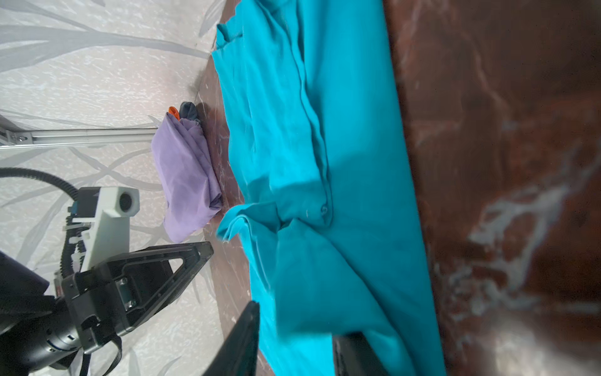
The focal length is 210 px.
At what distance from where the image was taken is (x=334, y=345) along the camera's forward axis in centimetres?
8.6

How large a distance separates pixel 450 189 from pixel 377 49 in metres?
0.064

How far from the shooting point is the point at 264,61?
14.6cm

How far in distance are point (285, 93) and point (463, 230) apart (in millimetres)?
117

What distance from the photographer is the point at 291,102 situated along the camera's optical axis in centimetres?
13.6

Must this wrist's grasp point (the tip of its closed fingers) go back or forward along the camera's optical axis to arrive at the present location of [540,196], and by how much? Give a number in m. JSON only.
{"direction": "back", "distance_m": 0.029}

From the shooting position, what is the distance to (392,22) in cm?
9.4

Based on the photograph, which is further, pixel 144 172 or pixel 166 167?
pixel 144 172

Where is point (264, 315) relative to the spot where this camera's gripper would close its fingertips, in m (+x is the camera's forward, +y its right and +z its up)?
(0.121, -0.028, -0.070)

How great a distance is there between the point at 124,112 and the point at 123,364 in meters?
0.665

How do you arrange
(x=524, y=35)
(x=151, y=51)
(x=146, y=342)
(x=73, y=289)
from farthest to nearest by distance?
1. (x=146, y=342)
2. (x=151, y=51)
3. (x=73, y=289)
4. (x=524, y=35)

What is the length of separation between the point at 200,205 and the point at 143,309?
0.208 metres

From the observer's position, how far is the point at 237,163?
0.250 m

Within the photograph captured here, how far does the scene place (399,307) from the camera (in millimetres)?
102

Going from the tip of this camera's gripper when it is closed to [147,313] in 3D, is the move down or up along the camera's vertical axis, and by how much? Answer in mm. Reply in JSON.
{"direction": "down", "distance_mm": 58}

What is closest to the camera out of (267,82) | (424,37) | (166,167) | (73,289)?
(424,37)

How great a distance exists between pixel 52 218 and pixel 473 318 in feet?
2.802

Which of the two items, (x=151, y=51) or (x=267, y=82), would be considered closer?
(x=267, y=82)

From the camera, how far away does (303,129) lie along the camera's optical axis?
0.435ft

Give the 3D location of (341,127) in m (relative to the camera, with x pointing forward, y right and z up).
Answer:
(0.116, 0.027, 0.032)

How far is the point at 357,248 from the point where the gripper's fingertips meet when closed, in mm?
49

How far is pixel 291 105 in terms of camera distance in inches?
5.35

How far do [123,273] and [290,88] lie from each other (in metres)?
0.217

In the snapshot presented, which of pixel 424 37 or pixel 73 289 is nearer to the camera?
pixel 424 37

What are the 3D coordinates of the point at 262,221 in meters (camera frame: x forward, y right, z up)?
(0.165, -0.024, -0.024)

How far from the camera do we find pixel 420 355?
97 millimetres

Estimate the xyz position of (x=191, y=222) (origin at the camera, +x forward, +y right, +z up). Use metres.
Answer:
(0.406, -0.195, -0.061)
